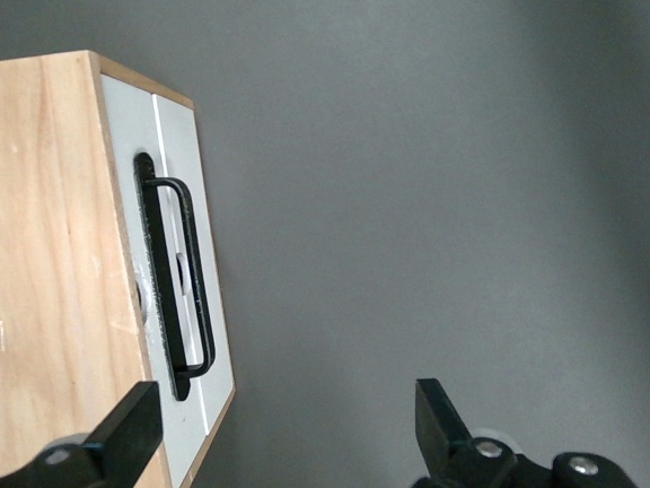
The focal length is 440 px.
The distance between the camera and the point at (140, 347) comes out to 30.7cm.
From the lens, the point at (629, 35) is about 46.3cm away.
The point at (108, 263) and the point at (564, 197) differ in depth, and the closer of them is the point at (108, 263).
The distance from the point at (564, 197) to the point at (550, 209) is 2.1cm.
The distance from the camera to the point at (550, 209) is 49.3cm.
Between the point at (536, 140) and the point at (108, 263), the distance is 44.2cm.
